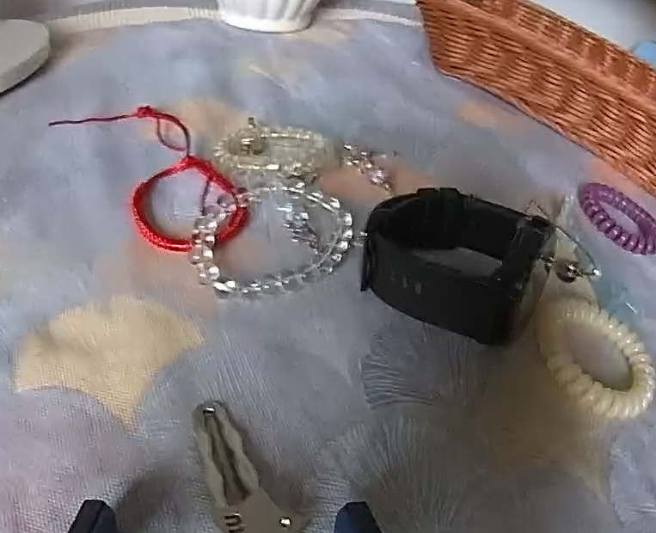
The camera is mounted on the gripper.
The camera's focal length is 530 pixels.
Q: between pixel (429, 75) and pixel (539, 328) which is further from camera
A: Pixel (429, 75)
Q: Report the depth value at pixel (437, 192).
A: 20.4 cm
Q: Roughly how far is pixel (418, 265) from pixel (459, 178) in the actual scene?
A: 11.9 cm
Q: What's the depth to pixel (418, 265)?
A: 16.5 cm
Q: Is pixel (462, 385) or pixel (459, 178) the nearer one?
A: Pixel (462, 385)
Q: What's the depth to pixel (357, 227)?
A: 21.6 cm
